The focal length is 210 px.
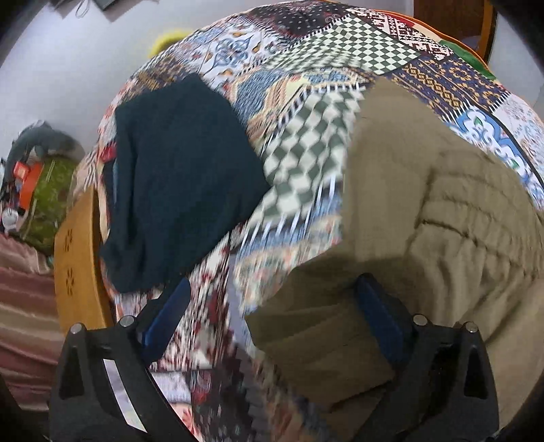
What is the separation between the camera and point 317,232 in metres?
0.122

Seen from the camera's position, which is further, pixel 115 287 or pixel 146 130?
pixel 146 130

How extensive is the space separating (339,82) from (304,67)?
0.060 m

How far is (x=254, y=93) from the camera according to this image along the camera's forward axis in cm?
25.1

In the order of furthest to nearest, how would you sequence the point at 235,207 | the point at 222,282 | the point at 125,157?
1. the point at 125,157
2. the point at 235,207
3. the point at 222,282

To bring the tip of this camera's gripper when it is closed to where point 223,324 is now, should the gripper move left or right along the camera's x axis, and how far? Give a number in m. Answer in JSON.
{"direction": "left", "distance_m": 0.037}

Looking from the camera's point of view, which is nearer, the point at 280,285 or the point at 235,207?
the point at 280,285

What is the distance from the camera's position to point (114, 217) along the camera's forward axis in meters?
0.229

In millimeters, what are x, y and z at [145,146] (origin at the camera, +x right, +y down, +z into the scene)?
(-187, -106, 251)

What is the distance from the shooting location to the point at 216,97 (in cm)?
27.9

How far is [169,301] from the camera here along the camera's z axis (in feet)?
0.260

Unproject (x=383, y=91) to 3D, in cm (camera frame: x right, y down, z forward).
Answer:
(9.1, -10.5, 13.1)

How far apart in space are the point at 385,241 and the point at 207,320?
0.145 metres

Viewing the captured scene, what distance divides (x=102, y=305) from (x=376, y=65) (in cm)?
67.8

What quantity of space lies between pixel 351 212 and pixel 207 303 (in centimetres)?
13.5

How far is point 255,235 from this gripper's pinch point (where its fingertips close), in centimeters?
3.4

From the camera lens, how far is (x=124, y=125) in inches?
9.98

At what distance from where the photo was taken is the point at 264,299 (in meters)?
0.118

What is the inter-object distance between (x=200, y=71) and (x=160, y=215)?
1.158ft

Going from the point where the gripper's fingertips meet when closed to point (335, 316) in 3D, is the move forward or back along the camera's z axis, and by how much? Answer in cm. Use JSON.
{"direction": "back", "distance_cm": 4.0}

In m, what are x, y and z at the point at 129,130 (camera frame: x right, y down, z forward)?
(-0.229, -0.141, 0.253)

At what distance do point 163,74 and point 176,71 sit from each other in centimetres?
3.7

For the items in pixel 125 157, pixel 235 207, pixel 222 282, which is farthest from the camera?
pixel 125 157

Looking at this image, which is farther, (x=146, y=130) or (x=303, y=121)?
(x=146, y=130)

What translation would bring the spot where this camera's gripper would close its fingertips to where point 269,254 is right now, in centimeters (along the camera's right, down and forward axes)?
(-0.2, -1.2, 0.4)

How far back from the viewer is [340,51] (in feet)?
0.904

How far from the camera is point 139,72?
368 millimetres
